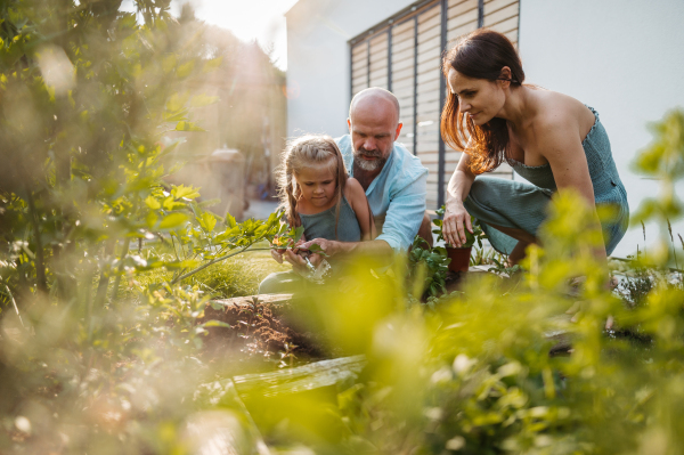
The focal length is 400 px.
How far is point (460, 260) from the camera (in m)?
2.432
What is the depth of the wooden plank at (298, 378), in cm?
95.3
